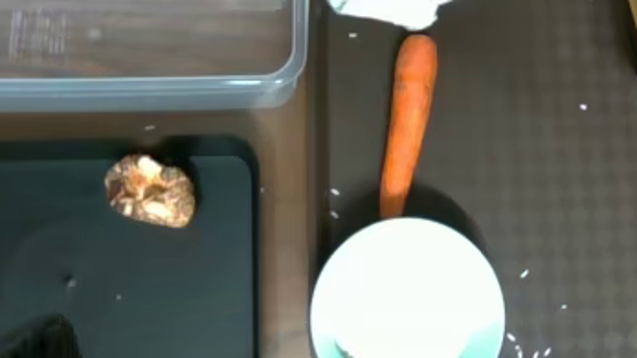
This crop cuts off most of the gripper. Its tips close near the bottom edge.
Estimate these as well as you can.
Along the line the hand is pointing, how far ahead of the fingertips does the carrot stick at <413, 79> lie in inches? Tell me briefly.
About 12.5 inches.
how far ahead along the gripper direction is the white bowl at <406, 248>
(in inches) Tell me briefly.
About 9.5 inches, forward only.
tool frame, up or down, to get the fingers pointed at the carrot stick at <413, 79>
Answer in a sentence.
Move the gripper down.
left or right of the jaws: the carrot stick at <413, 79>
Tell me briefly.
Looks like right.
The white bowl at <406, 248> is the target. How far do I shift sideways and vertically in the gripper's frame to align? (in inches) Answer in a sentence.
It's 1.0 inches right and 6.4 inches down.
